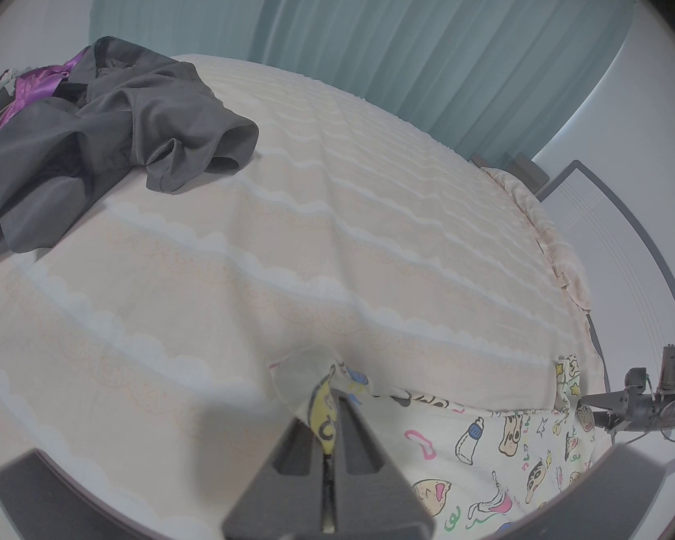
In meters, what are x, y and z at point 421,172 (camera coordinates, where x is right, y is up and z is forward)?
(0.167, 0.196, 0.387)

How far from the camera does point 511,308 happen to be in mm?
245

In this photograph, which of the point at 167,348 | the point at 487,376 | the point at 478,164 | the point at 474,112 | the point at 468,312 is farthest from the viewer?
the point at 478,164

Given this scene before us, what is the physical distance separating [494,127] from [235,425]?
5.516ft

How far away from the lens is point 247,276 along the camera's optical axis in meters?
0.124

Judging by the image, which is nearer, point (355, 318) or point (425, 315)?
point (355, 318)

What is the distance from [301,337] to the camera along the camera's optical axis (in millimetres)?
115

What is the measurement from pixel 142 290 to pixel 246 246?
0.236 feet

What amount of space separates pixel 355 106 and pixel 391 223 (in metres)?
0.584

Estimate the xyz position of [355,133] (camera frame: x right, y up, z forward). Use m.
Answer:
(0.036, 0.268, 0.373)

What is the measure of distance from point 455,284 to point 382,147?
0.306 metres

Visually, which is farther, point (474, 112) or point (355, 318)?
point (474, 112)

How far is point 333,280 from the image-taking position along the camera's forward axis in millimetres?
146

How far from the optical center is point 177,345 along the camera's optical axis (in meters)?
0.087

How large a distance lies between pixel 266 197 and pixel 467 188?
0.552 metres

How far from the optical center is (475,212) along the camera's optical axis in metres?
0.402

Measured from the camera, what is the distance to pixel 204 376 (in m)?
0.084

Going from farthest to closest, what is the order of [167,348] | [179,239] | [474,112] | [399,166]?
[474,112] → [399,166] → [179,239] → [167,348]

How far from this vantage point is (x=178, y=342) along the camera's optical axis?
0.088 m

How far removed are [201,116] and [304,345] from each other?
192 millimetres

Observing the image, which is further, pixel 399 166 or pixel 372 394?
pixel 399 166

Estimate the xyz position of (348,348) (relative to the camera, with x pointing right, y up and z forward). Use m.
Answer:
(0.007, -0.047, 0.122)

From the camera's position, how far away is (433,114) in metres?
0.990
